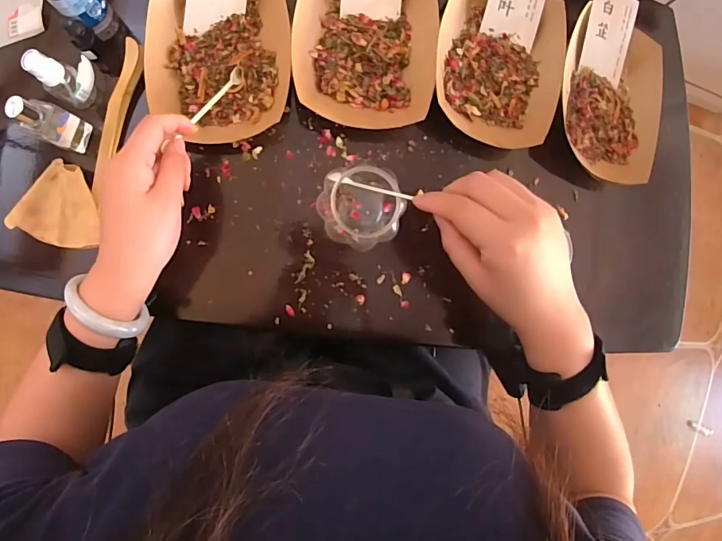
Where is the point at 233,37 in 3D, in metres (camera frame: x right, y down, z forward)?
(-0.104, -0.203, 0.379)

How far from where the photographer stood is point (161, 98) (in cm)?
36.5

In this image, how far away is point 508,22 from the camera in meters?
0.41

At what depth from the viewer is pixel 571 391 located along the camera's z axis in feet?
1.07

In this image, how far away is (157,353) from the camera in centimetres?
43.5

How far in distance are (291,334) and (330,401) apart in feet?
0.51

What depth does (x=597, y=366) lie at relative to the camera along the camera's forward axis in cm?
32.3

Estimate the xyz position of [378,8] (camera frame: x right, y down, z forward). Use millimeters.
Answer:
(24, -232, 395)

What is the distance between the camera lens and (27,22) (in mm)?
353

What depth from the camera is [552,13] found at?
15.69 inches

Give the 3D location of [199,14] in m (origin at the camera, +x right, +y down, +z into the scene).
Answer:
(-0.136, -0.228, 0.375)

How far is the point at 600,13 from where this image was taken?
0.39m

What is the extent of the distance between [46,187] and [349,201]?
271mm

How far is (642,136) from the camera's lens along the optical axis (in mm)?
429
